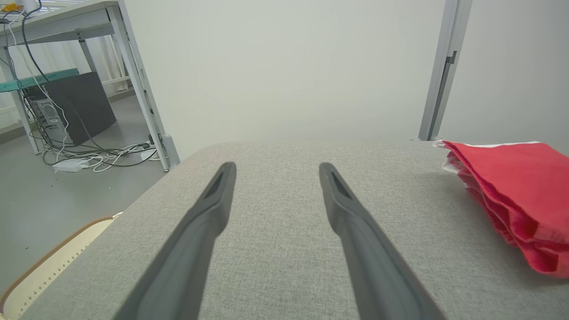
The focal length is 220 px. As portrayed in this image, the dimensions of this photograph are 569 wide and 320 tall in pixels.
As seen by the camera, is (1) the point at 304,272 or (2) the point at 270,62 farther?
(2) the point at 270,62

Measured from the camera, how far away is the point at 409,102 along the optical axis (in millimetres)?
678

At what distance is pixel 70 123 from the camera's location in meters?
1.537

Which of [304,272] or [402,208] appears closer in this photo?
[304,272]

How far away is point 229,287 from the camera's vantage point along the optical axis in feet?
0.664

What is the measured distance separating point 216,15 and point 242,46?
0.395 feet

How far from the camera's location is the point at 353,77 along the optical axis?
0.681 m

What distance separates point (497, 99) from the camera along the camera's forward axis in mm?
629

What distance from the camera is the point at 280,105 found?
0.781 metres

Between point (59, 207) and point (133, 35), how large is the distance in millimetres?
949

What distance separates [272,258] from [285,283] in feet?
0.095

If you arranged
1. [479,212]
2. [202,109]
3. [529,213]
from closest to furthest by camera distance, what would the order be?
[529,213], [479,212], [202,109]

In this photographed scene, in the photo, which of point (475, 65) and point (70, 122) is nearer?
point (475, 65)

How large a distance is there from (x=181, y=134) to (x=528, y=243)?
3.413 ft

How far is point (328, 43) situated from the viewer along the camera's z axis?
65.2cm

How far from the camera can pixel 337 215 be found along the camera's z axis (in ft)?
0.262

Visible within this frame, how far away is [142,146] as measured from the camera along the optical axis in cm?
145.0

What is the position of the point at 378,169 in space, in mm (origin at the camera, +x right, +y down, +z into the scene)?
(150, 24, 345)

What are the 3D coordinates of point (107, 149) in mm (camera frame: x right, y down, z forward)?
(-1231, -34, 1496)

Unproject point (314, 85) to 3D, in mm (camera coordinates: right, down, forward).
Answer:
(102, -226, 720)

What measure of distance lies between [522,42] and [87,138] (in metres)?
2.447

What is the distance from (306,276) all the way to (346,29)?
2.141ft

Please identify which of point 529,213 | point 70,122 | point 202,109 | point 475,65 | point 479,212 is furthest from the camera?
point 70,122
